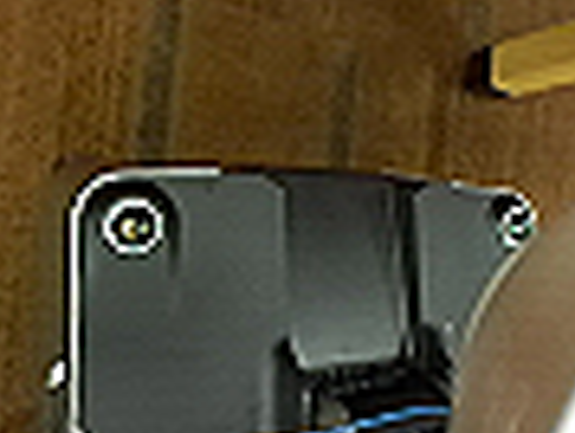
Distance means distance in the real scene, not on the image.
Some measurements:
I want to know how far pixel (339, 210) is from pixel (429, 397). ~25.3 cm.
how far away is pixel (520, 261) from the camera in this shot ~14.2 cm.
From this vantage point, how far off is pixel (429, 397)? ~65.4 cm.
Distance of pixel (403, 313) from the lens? ~76.9 cm.
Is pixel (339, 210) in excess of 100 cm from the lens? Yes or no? No.
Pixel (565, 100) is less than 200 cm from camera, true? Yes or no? Yes.
